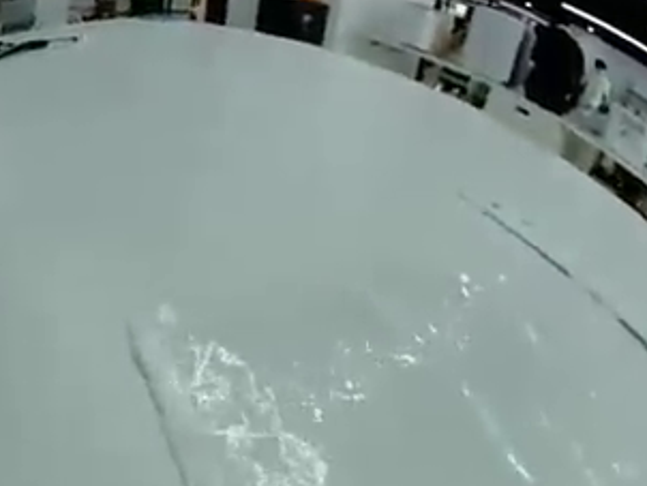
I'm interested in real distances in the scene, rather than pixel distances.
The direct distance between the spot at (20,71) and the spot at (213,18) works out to 3105 mm.
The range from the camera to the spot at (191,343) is 182 mm.
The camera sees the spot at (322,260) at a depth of 261 mm.
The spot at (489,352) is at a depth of 234 mm.
